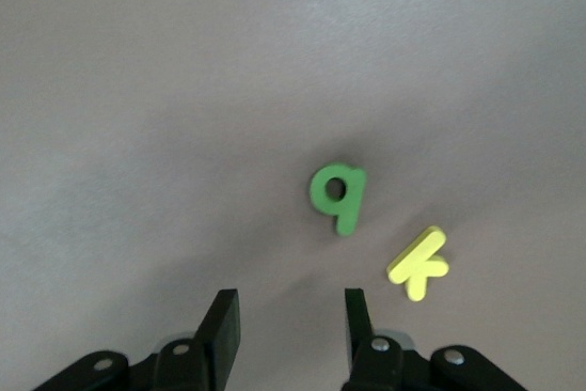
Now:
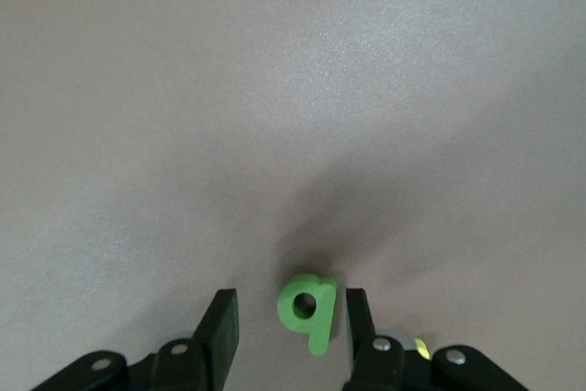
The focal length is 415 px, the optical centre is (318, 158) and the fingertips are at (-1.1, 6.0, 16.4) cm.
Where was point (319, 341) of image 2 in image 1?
[347, 221]
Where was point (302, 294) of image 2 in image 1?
[333, 179]
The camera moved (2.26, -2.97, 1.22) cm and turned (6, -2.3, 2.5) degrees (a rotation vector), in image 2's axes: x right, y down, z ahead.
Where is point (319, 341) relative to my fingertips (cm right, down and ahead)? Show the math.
In image 1: (347, 221)
Lens distortion: small
Corrected for the turn = (347, 221) rotated by (-6, 2.3, -2.5) degrees = (368, 265)
Shift in y = 265 − 341 = -76 px
Pixels from centre = 265 − 158 = 107 px
Depth = (focal length × move down − pixels from centre × move ahead) ÷ shift = (415 × (-2.97) − 107 × 1.22) ÷ (-76) = (-1232.55 − 130.54) ÷ (-76) = -1363.09 ÷ (-76) = 17.9 cm
Right of the camera = (x − centre x) × depth ÷ focal length = (319 − 318) × 17.9 ÷ 415 = 0.0 cm
Down from the camera = (y − centre y) × depth ÷ focal length = (341 − 158) × 17.9 ÷ 415 = 7.9 cm
Offset = (right, down, depth) − fingertips = (0.0, 7.9, 17.9) − (-1.1, 6.0, 16.4) = (1.1, 1.9, 1.5) cm
Between the fingers? no
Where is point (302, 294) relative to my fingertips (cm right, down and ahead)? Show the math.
In image 1: (333, 179)
Lens distortion: small
Corrected for the turn = (333, 179) rotated by (-6, 2.3, -2.5) degrees = (352, 222)
Shift in y = 222 − 294 = -72 px
Pixels from centre = 222 − 158 = 64 px
Depth = (focal length × move down − pixels from centre × move ahead) ÷ shift = (415 × (-2.97) − 64 × 1.22) ÷ (-72) = (-1232.55 − 78.08) ÷ (-72) = -1310.63 ÷ (-72) = 18.2 cm
Right of the camera = (x − centre x) × depth ÷ focal length = (302 − 318) × 18.2 ÷ 415 = -0.7 cm
Down from the camera = (y − centre y) × depth ÷ focal length = (294 − 158) × 18.2 ÷ 415 = 6.0 cm
Offset = (right, down, depth) − fingertips = (-0.7, 6.0, 18.2) − (-1.1, 6.0, 16.4) = (0.4, 0.0, 1.8) cm
Between the fingers? no
